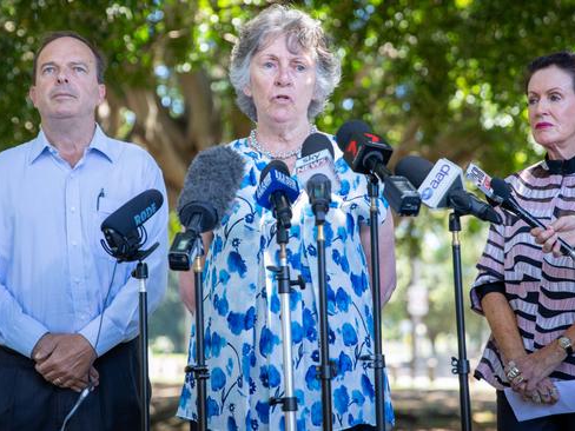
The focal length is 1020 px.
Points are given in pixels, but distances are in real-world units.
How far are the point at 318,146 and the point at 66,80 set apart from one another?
134 centimetres

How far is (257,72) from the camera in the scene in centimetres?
404

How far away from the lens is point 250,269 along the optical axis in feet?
12.7

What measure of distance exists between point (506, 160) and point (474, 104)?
1.17m

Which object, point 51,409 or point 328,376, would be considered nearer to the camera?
point 328,376

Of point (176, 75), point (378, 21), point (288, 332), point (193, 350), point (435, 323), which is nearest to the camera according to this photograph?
point (288, 332)

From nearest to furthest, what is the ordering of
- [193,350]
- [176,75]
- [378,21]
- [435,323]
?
1. [193,350]
2. [378,21]
3. [176,75]
4. [435,323]

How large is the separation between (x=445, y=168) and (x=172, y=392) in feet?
61.0

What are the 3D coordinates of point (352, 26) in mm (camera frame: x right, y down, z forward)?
(708, -2048, 11010)

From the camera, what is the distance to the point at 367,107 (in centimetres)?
1239

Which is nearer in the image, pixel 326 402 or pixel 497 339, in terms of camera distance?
pixel 326 402

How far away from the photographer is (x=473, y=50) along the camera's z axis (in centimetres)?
1137

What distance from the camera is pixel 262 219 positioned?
3.91 meters

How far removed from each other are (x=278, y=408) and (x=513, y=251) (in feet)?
4.25

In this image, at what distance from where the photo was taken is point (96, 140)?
14.4ft

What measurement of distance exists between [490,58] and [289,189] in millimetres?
8195

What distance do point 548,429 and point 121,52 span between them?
703 centimetres

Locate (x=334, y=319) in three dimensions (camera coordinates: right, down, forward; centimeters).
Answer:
(17, 39, 381)

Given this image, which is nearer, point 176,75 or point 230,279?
point 230,279

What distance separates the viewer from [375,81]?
15200mm

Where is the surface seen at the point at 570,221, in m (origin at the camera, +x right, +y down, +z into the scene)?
(1.07, 0.02, 3.83)

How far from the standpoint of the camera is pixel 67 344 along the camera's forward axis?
13.1ft

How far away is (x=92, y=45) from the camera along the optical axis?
454cm
